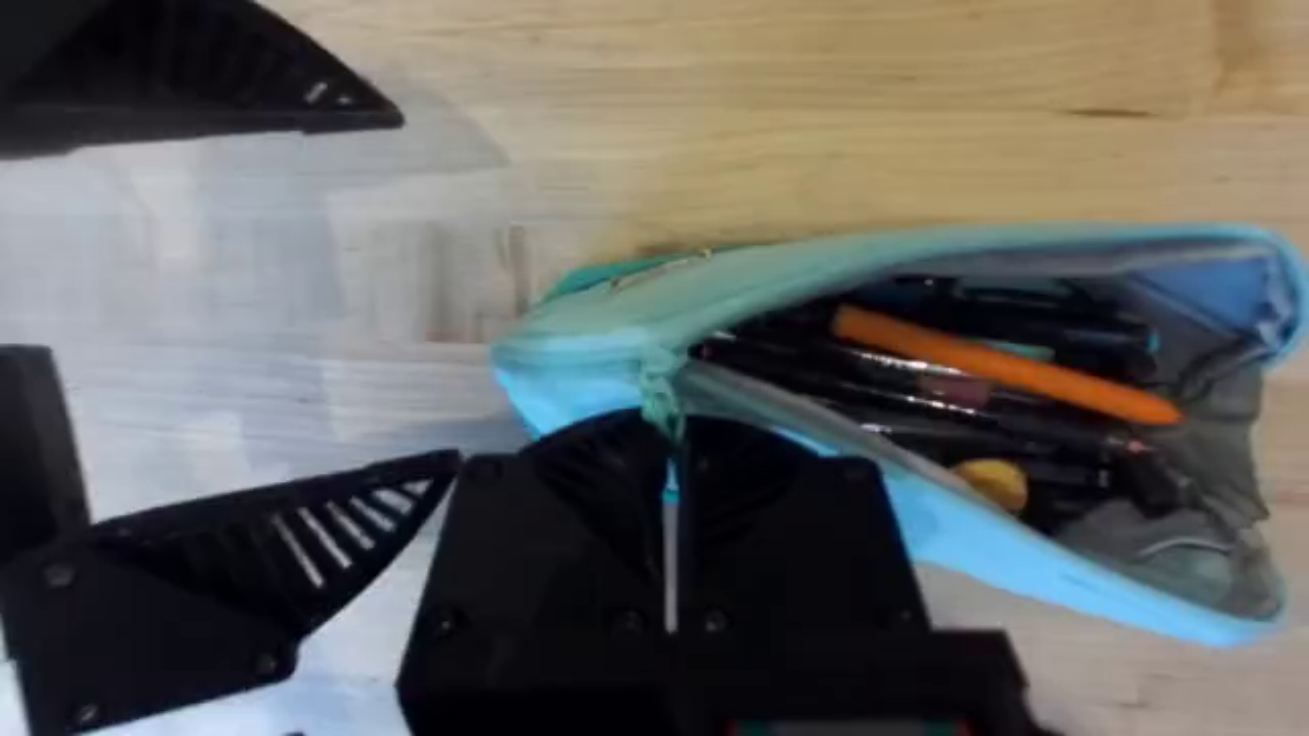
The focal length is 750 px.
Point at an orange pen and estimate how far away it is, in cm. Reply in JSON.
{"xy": [1005, 362], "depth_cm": 23.0}
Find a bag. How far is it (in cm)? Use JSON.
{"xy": [923, 409], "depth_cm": 23.7}
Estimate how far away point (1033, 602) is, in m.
0.27
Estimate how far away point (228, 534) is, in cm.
17.7
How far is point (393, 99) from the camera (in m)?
0.29
